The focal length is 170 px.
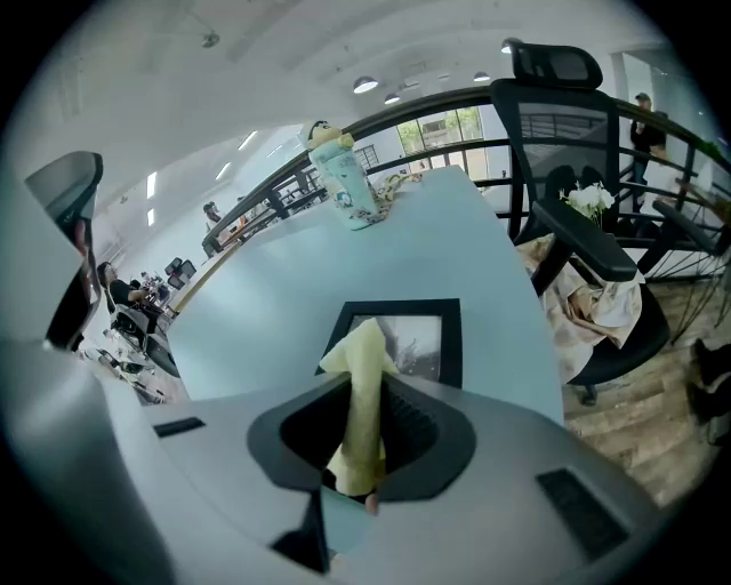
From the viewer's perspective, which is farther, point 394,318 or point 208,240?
point 208,240

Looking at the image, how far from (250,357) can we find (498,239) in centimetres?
35.7

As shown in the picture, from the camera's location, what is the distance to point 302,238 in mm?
460

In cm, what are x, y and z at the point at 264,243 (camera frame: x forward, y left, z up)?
(63.9, 41.4, 17.3)

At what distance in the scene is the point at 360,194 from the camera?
0.289 metres

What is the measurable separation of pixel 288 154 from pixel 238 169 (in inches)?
64.35

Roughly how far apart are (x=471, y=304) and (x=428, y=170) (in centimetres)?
58.2

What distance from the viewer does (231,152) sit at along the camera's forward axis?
135.08 inches

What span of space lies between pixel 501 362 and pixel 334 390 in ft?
0.377

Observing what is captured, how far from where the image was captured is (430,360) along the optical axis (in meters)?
0.114

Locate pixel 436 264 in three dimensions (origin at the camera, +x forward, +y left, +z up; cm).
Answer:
(19.0, -8.5, 2.5)

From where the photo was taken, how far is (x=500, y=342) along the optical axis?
106mm

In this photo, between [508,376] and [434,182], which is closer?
[508,376]

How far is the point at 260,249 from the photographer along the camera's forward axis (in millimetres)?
588

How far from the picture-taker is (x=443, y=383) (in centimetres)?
9.7

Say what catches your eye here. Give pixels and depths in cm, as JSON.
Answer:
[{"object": "pale yellow cloth", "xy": [362, 394], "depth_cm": 8.8}]

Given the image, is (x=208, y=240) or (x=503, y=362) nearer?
(x=503, y=362)

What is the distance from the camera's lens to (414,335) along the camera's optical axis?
0.133 metres
